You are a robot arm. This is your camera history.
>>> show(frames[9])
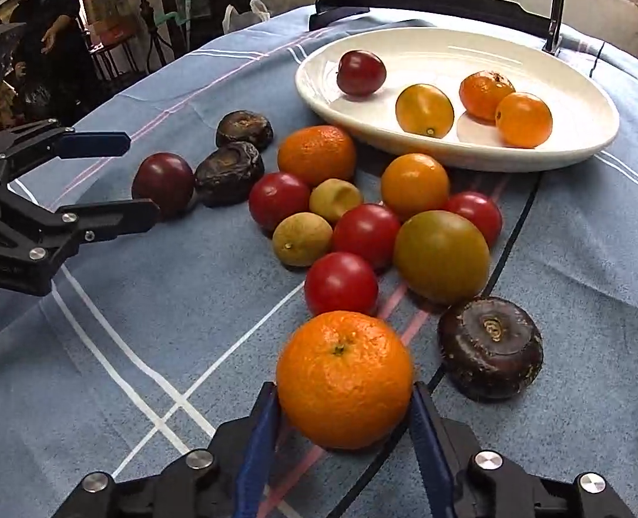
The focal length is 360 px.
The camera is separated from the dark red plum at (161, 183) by 196mm.
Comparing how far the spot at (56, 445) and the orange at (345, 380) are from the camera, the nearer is the orange at (345, 380).
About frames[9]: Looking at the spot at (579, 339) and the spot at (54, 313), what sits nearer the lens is the spot at (579, 339).
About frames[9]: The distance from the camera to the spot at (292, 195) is 175mm.
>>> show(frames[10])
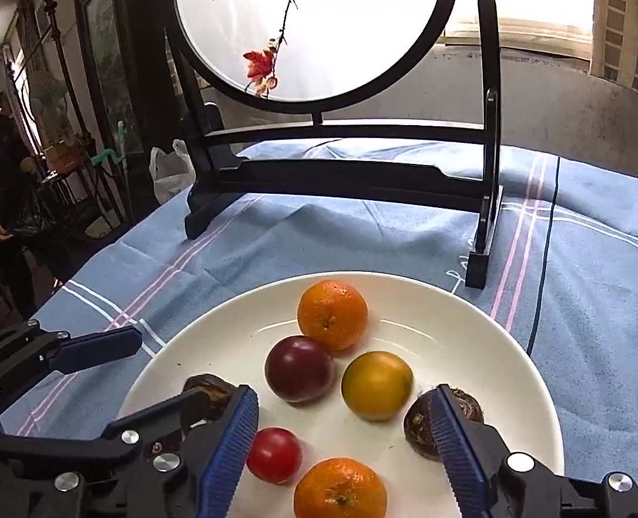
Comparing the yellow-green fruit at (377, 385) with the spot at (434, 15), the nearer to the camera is the yellow-green fruit at (377, 385).
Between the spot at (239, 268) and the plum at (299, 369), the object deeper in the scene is the spot at (239, 268).
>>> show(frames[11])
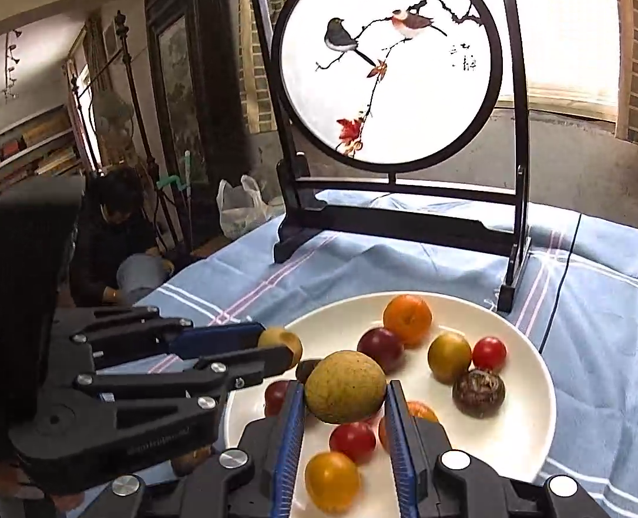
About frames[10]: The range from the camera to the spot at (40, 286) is 2158mm.
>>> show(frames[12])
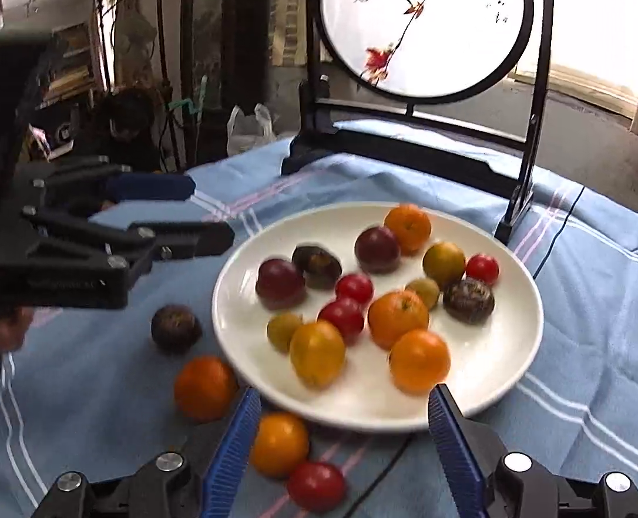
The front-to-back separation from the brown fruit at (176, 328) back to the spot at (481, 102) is 732mm.
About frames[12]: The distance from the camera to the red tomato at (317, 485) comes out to 155mm.
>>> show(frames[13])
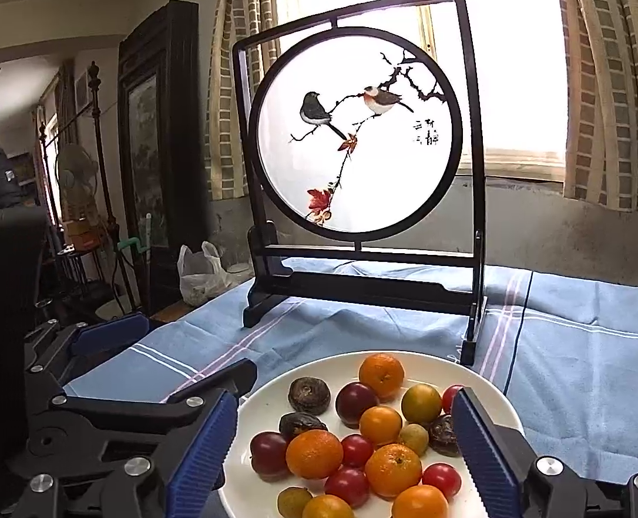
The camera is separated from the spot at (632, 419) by 230mm.
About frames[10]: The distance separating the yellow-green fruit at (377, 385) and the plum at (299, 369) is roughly 45mm.
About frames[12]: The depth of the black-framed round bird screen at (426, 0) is 356mm.
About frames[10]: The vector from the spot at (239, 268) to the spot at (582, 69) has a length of 909mm.
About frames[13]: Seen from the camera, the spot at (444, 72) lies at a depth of 382mm.
